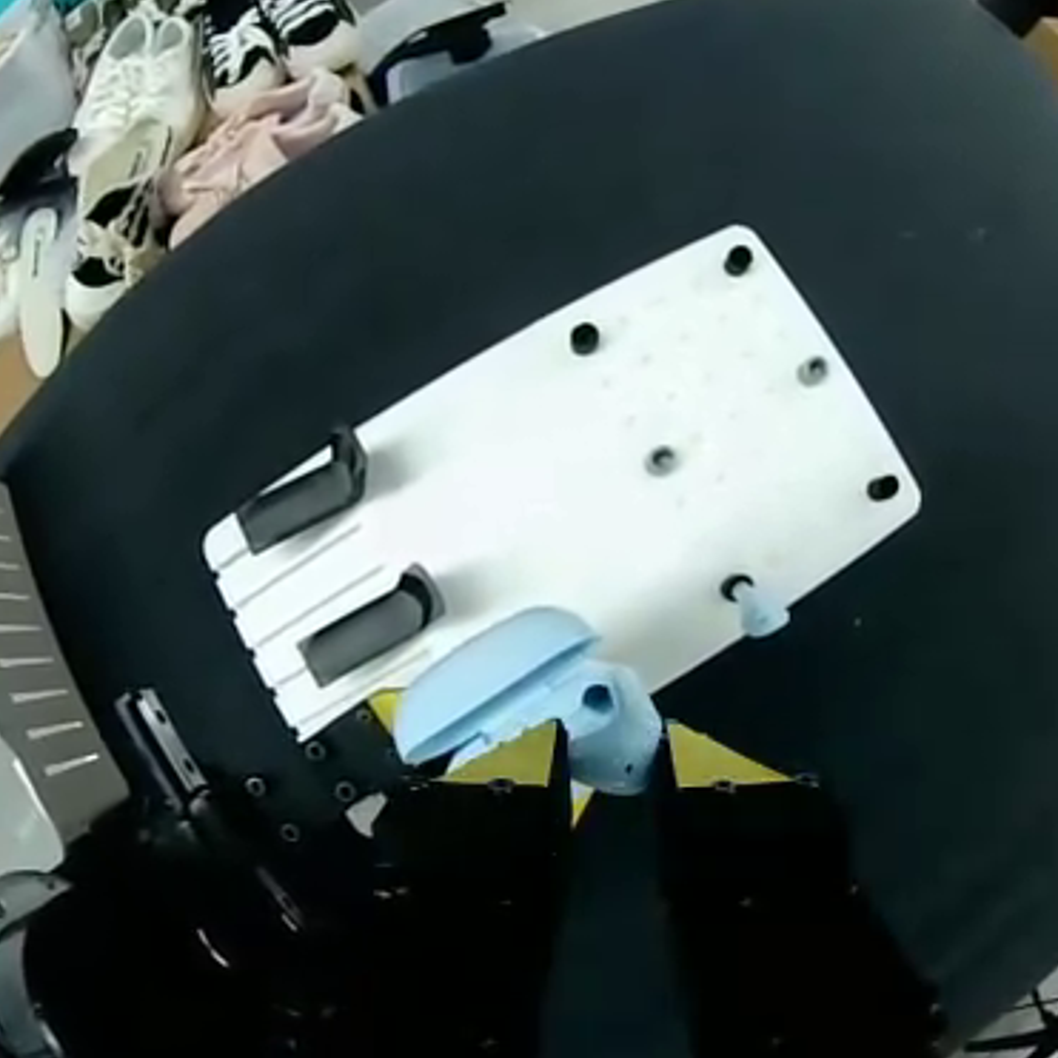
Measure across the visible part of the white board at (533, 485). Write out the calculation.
Actual size ≈ 16.0 cm
Opposite edges: (462, 365), (654, 691)
Size in pixels = √((654 - 462)² + (691 - 365)²) = 378 px
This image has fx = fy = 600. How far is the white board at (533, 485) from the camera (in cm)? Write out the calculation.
Distance from the camera = focal length · actual size / size in pixels = 600 · 16.0 / 378 = 25.4 cm
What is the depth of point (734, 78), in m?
0.28
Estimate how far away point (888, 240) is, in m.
0.28
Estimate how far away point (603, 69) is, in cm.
28.1
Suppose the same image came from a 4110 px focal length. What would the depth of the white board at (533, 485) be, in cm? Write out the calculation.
Distance from the camera = focal length · actual size / size in pixels = 4110 · 16.0 / 378 = 174.0 cm
